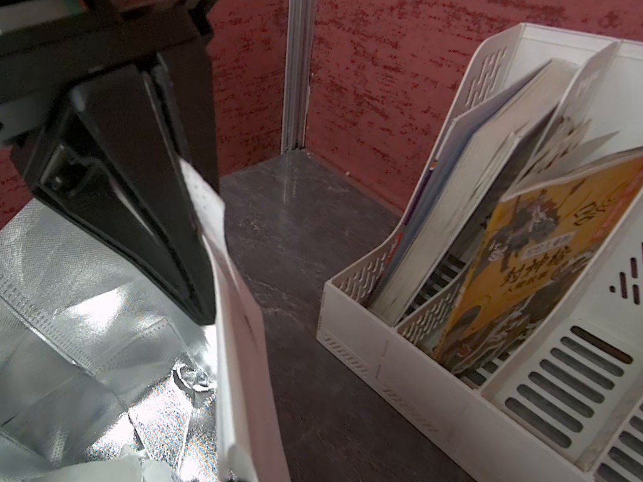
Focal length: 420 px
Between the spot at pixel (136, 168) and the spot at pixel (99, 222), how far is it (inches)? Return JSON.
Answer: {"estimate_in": 1.6}
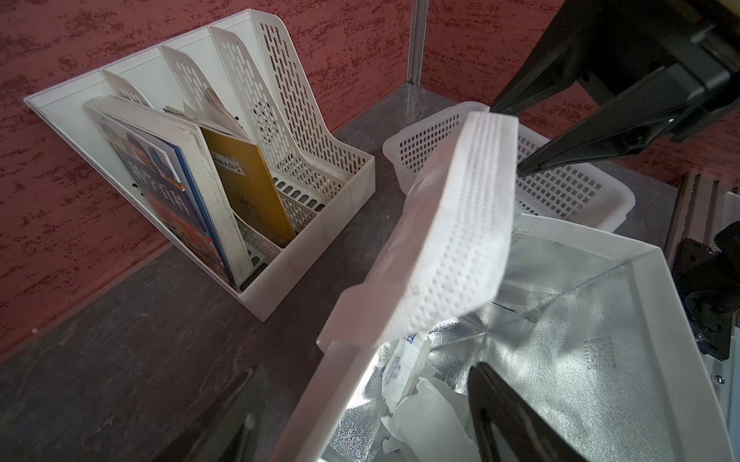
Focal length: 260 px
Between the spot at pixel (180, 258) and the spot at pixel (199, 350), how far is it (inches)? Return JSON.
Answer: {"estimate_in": 7.2}
